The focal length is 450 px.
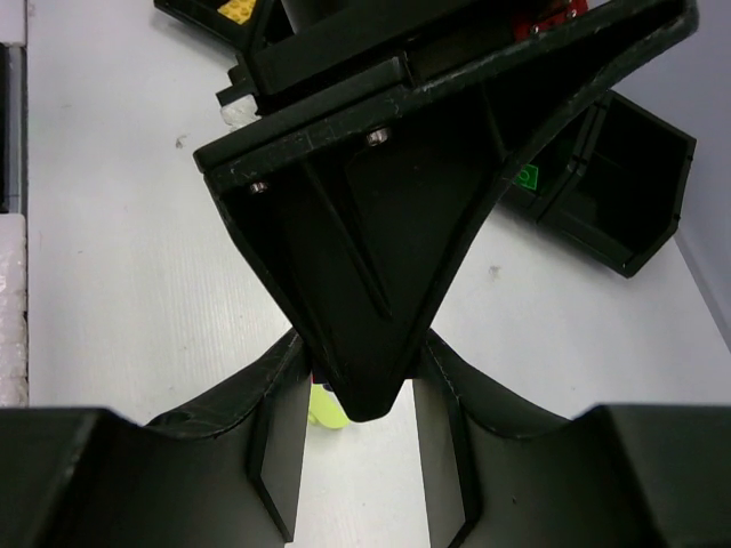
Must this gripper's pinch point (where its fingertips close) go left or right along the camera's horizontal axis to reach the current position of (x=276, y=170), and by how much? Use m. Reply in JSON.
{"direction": "left", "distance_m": 0.018}

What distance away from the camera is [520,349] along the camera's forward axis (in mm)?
454

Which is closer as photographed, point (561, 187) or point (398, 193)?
point (398, 193)

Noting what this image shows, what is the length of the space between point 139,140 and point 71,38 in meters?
0.152

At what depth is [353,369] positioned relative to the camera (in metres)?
0.128

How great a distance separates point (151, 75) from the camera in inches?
19.06

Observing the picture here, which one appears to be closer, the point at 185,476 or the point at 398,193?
the point at 185,476

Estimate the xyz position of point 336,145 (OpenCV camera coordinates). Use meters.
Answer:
(-0.005, -0.026, 0.094)

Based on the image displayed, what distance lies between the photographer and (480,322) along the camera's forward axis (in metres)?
0.456

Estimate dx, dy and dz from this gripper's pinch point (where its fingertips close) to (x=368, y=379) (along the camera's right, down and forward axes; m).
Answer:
(0.002, 0.010, -0.020)

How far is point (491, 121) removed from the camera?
0.307 feet

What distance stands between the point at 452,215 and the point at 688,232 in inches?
23.45

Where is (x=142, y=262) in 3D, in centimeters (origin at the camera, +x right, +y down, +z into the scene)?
(-20.1, -0.9, 41.0)

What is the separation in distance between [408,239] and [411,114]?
1.16 inches

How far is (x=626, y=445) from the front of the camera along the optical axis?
3.2 cm

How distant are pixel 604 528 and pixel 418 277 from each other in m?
0.082

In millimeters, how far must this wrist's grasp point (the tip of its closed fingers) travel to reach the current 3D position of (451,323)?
315

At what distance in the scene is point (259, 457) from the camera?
0.259 feet

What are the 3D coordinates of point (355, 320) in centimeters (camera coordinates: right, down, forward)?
(-0.2, 1.3, 12.2)

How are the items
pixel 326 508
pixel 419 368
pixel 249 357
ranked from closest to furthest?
pixel 419 368, pixel 326 508, pixel 249 357

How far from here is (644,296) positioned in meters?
0.509

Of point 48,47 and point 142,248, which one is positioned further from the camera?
point 48,47

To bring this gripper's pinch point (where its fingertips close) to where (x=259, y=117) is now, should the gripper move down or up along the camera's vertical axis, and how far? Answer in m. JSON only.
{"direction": "up", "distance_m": 0.056}

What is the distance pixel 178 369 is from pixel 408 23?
1.181ft

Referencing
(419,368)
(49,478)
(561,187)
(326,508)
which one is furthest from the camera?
(561,187)

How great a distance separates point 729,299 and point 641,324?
0.435ft

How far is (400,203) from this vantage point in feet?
0.355
